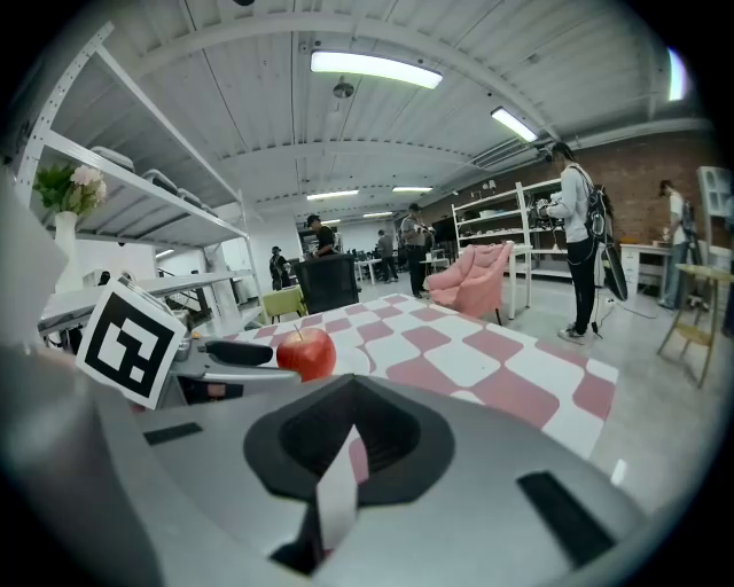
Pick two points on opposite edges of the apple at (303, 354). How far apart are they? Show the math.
Real size ≈ 8.0 cm
Edge pixels: (276, 360), (335, 349)
Size in the image = √((335 − 276)² + (360 − 349)²) = 60 px
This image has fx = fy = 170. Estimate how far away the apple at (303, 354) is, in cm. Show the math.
Depth = focal length × real size / size in the image = 170 × 8.0 / 60 = 22.7 cm
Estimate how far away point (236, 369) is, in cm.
13.3
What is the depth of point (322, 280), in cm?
151.0
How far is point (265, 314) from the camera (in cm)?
198.0
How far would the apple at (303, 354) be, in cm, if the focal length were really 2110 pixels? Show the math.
Depth = focal length × real size / size in the image = 2110 × 8.0 / 60 = 281.3 cm
